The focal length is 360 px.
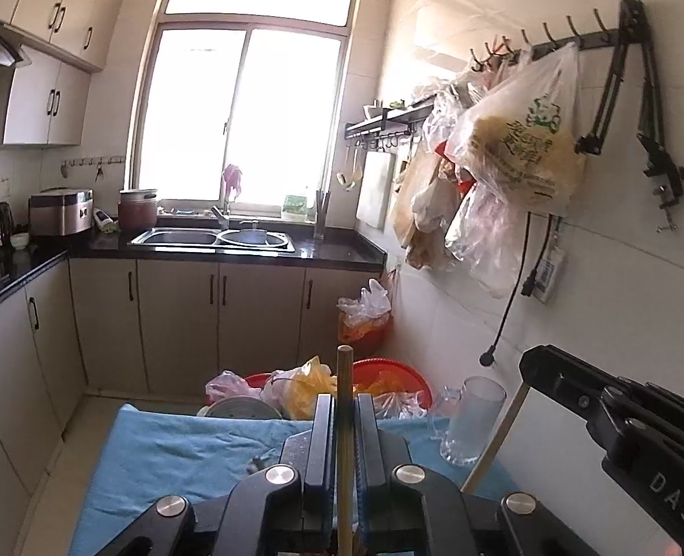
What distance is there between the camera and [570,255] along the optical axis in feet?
1.960

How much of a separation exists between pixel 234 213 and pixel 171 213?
377 mm

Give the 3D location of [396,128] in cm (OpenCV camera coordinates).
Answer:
(23.0, -64.8, 142.3)

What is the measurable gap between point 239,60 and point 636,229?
6.680 feet

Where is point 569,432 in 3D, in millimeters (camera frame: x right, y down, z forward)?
(439, 284, 530)

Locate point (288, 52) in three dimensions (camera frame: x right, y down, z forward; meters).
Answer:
(-0.314, -1.330, 1.764)

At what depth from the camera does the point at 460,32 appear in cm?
99.0

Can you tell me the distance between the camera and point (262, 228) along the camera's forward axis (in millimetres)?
1875

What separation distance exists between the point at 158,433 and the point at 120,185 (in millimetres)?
1694

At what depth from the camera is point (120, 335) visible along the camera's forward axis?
139.6 centimetres

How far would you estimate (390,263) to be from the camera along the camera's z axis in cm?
152.2

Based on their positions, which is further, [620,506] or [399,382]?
[399,382]

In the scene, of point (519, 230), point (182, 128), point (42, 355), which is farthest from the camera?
point (182, 128)

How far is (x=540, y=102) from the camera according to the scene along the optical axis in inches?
19.99

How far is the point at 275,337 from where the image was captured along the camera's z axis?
156.9cm

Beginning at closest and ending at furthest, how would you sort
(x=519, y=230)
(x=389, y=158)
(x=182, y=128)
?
(x=519, y=230) → (x=389, y=158) → (x=182, y=128)

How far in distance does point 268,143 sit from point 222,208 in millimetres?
457

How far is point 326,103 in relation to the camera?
1904 millimetres

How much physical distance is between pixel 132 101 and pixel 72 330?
125.6 cm

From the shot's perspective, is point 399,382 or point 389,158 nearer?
point 399,382

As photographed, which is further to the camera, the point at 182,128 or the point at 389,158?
the point at 182,128

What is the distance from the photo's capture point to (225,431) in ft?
1.820

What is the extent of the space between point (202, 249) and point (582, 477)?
1.477m
